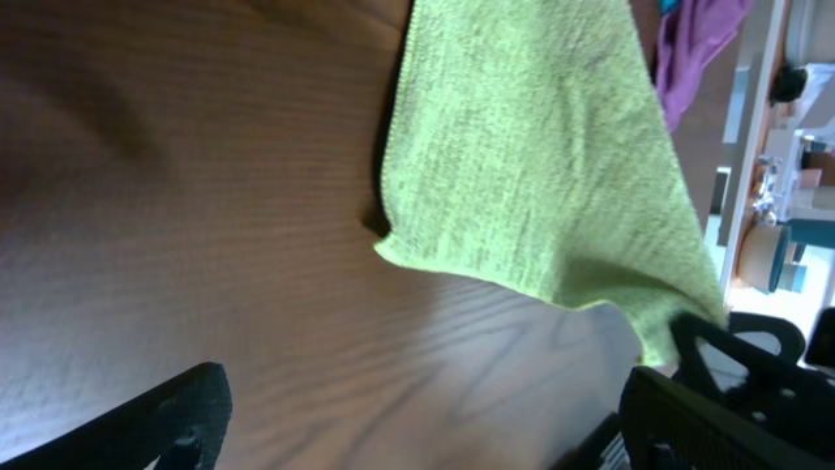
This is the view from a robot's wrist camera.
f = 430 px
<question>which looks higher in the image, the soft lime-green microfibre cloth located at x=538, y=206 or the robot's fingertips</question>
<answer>the soft lime-green microfibre cloth located at x=538, y=206</answer>
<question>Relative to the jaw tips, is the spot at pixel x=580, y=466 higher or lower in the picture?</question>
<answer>lower</answer>
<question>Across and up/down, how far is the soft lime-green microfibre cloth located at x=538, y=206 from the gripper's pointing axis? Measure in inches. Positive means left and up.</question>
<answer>-3.3, -1.6</answer>
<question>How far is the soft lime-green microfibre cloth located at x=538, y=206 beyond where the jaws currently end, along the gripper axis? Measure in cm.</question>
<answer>20.7</answer>
